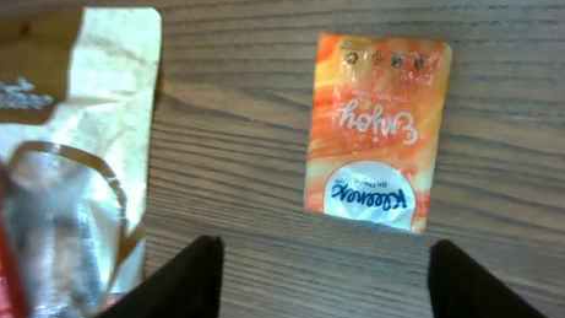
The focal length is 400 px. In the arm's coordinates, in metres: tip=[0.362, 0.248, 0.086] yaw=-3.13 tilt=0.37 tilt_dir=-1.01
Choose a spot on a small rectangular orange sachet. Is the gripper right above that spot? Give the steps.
Small rectangular orange sachet: at (382, 77)
Going straight down, the gripper lands at: (369, 164)
Gap right in the image ≈ 0.007 m
Gap up in the image ≈ 0.041 m
Image right, in the arm's axes = (cos(yaw), sin(yaw)) = (cos(-3.13), sin(-3.13)) = (-1.000, -0.012)
Image up, in the arm's axes = (-sin(yaw), cos(yaw)) = (0.012, -1.000)
Move = gap right × image right + gap up × image up = 0.007 × (-1.000, -0.012) + 0.041 × (0.012, -1.000) = (-0.007, -0.041) m
New position = tip + move = (0.362, 0.248) + (-0.007, -0.041) = (0.355, 0.207) m
Distance to move = √((-0.007)² + (-0.041)²) = 0.042 m
Lined up (within 0.02 m)? 0.042 ≥ 0.02, so no
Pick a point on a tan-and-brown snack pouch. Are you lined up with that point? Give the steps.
Tan-and-brown snack pouch: at (53, 70)
Going straight down, the gripper lands at: (369, 164)
Gap right in the image ≈ -0.162 m
Gap up in the image ≈ 0.043 m
Image right, in the arm's axes = (cos(yaw), sin(yaw)) = (cos(-3.13), sin(-3.13)) = (-1.000, -0.012)
Image up, in the arm's axes = (-sin(yaw), cos(yaw)) = (0.012, -1.000)
Move = gap right × image right + gap up × image up = -0.162 × (-1.000, -0.012) + 0.043 × (0.012, -1.000) = (0.163, -0.041) m
New position = tip + move = (0.362, 0.248) + (0.163, -0.041) = (0.525, 0.207) m
Distance to move = √(0.163² + (-0.041)²) = 0.168 m
Lined up (within 0.02 m)? 0.168 ≥ 0.02, so no
